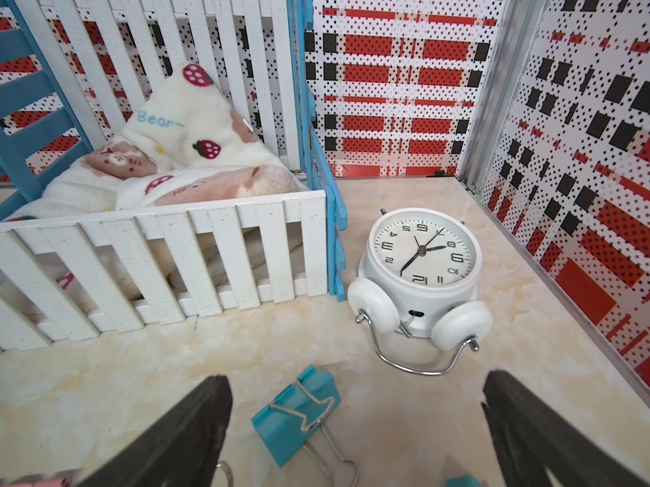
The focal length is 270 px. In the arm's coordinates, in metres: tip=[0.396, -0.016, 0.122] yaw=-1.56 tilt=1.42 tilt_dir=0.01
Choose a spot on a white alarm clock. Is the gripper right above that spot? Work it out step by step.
White alarm clock: at (412, 293)
Going straight down, the gripper lands: below the image
Gap right in the image ≈ 0.046 m
Gap up in the image ≈ 0.105 m
Image right, in the arm's axes = (cos(yaw), sin(yaw)) = (cos(-1.56), sin(-1.56)) = (0.011, -1.000)
Image up, in the arm's axes = (-sin(yaw), cos(yaw)) = (1.000, 0.011)
Move = gap right × image right + gap up × image up = 0.046 × (0.011, -1.000) + 0.105 × (1.000, 0.011) = (0.106, -0.045) m
New position = tip + move = (0.396, -0.016) + (0.106, -0.045) = (0.502, -0.061) m
Distance to move = √(0.106² + (-0.045)²) = 0.115 m
Lined up (within 0.02 m)? 0.115 ≥ 0.02, so no
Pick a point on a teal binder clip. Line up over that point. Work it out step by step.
Teal binder clip: at (295, 414)
Going straight down, the gripper lands: below the image
Gap right in the image ≈ -0.032 m
Gap up in the image ≈ 0.026 m
Image right, in the arm's axes = (cos(yaw), sin(yaw)) = (cos(-1.56), sin(-1.56)) = (0.011, -1.000)
Image up, in the arm's axes = (-sin(yaw), cos(yaw)) = (1.000, 0.011)
Move = gap right × image right + gap up × image up = -0.032 × (0.011, -1.000) + 0.026 × (1.000, 0.011) = (0.026, 0.032) m
New position = tip + move = (0.396, -0.016) + (0.026, 0.032) = (0.422, 0.016) m
Distance to move = √(0.026² + 0.032²) = 0.041 m
Lined up before the move (within 0.02 m)? 0.041 ≥ 0.02, so no
